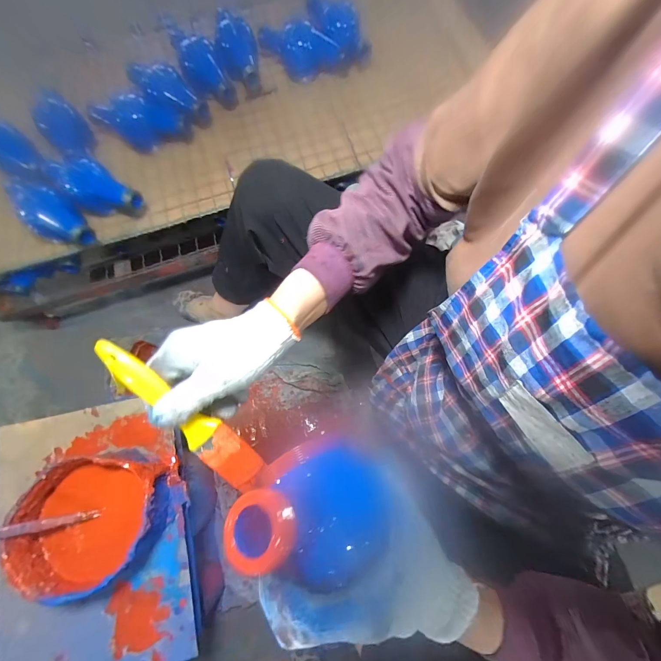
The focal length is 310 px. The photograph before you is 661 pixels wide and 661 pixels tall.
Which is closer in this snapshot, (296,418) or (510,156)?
(510,156)

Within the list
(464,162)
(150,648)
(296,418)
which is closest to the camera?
(464,162)

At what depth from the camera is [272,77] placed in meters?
0.726

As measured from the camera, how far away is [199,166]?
0.676 meters

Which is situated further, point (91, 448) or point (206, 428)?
point (91, 448)

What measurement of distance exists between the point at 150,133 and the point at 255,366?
70.4cm

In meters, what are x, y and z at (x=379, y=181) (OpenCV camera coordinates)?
(0.049, -0.148, 0.315)

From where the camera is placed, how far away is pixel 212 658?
0.619 meters

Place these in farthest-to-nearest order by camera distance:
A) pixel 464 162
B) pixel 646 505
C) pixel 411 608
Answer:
1. pixel 464 162
2. pixel 411 608
3. pixel 646 505

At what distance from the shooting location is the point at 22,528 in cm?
36.1

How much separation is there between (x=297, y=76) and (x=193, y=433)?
0.839m

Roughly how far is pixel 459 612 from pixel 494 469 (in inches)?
5.72

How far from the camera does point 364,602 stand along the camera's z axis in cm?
19.3

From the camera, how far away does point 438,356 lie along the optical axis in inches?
15.02

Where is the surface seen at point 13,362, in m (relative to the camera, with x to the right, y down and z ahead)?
(-0.799, 0.084, 0.758)

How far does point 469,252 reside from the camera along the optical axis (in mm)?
306

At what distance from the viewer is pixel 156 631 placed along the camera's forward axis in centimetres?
41.0

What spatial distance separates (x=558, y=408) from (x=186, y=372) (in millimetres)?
265

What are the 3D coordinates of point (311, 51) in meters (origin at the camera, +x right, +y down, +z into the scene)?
(-0.042, -0.603, 0.691)

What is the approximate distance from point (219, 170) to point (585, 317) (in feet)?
2.404

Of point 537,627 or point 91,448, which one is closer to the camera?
point 537,627

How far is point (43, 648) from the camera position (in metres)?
0.394

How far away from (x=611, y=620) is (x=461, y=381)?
0.212m
